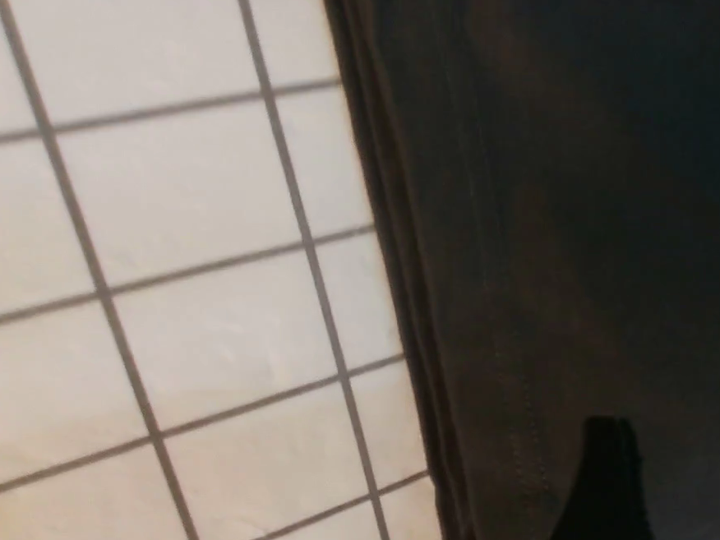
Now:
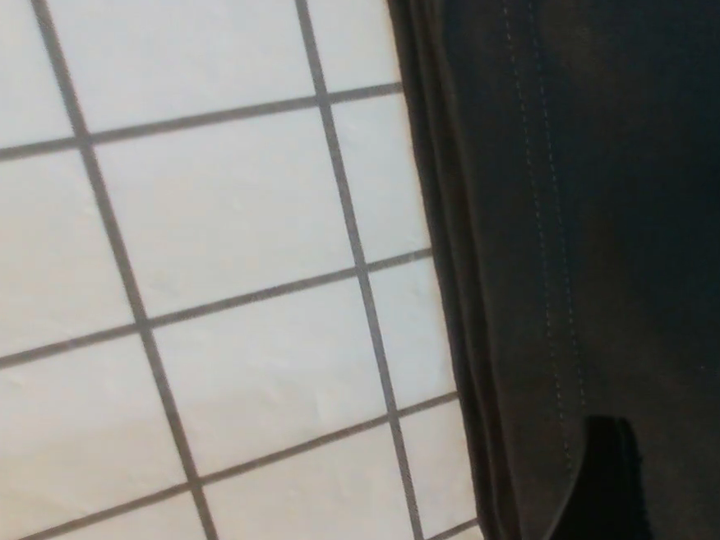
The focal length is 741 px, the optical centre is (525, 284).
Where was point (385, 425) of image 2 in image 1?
[336, 384]
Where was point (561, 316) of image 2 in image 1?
[497, 285]
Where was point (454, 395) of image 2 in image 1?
[401, 356]
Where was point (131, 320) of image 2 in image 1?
[92, 288]
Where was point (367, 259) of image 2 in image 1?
[314, 234]
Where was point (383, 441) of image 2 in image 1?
[335, 399]
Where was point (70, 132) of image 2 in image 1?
[33, 123]
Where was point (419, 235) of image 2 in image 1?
[362, 212]
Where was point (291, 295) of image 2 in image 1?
[243, 267]
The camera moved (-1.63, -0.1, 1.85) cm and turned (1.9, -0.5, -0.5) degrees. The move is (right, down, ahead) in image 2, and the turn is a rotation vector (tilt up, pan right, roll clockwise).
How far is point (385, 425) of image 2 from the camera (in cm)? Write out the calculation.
Match in image 1: (336, 384)
Lens distortion: small
Corrected for the turn = (336, 384) rotated by (-1.9, 0.5, 0.5) degrees = (341, 407)
Disparity in x = 341 − 385 = -44 px
Pixels from centre = 341 − 525 = -184 px
Depth = (focal length × move right − pixels from centre × move ahead) / disparity = (741 × (-1.63) − (-184) × 1.85) / (-44) = (-1207.83 − (-340.4)) / (-44) = -867.43 / (-44) = 19.7 cm
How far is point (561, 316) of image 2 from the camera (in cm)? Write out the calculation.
Match in image 1: (497, 285)
Lens distortion: small
Corrected for the turn = (497, 285) rotated by (-1.9, 0.5, 0.5) degrees = (503, 309)
Disparity in x = 503 − 561 = -58 px
Pixels from centre = 503 − 525 = -22 px
Depth = (focal length × move right − pixels from centre × move ahead) / disparity = (741 × (-1.63) − (-22) × 1.85) / (-58) = (-1207.83 − (-40.7)) / (-58) = -1167.13 / (-58) = 20.1 cm
